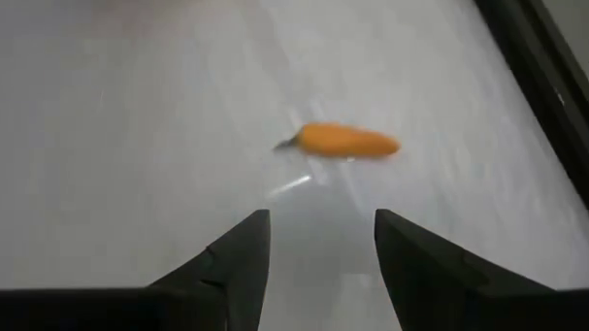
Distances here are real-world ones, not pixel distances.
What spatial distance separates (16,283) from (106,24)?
0.539ft

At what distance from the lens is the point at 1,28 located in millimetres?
202

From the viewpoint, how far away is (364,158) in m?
0.18

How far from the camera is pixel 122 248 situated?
7.14 inches

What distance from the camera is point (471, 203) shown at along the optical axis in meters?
0.18

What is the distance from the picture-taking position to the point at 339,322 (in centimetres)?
17.2

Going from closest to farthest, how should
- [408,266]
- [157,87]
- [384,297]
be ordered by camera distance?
[408,266] → [384,297] → [157,87]

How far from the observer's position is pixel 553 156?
178 mm

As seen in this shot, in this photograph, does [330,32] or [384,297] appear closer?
[384,297]

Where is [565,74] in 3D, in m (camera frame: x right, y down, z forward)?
(0.145, -0.049, 0.169)

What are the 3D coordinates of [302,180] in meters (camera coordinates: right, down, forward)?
(0.005, 0.008, 0.183)

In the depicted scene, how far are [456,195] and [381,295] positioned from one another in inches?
2.77

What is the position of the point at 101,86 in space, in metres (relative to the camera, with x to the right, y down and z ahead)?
(-0.119, -0.049, 0.195)

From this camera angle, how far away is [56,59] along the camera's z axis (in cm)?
19.8

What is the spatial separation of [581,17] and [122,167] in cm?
28.2

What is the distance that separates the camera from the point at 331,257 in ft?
0.58

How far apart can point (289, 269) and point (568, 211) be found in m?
0.16

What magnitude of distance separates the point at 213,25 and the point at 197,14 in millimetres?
14

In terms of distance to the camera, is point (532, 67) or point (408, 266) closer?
point (408, 266)

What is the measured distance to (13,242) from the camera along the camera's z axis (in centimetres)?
18.4

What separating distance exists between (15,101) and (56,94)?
0.087 feet

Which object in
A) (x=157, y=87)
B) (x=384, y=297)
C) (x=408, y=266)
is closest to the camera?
(x=408, y=266)
